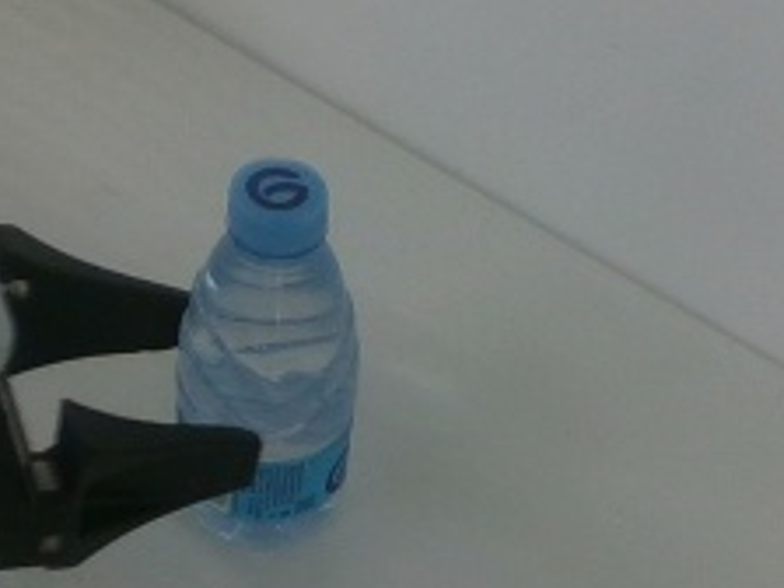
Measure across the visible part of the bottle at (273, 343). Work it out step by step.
Real span ≈ 6.1 cm
Opposite edges: (180, 343), (355, 343)
Span in pixels = 355 - 180 = 175 px
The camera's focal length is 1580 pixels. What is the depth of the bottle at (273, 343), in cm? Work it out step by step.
Distance = focal length × real span / span in pixels = 1580 × 6.1 / 175 = 55.1 cm
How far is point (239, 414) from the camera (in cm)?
55.4
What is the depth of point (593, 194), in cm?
72.5
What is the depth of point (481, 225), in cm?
73.9
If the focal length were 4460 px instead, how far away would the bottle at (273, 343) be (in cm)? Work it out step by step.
Distance = focal length × real span / span in pixels = 4460 × 6.1 / 175 = 155.5 cm
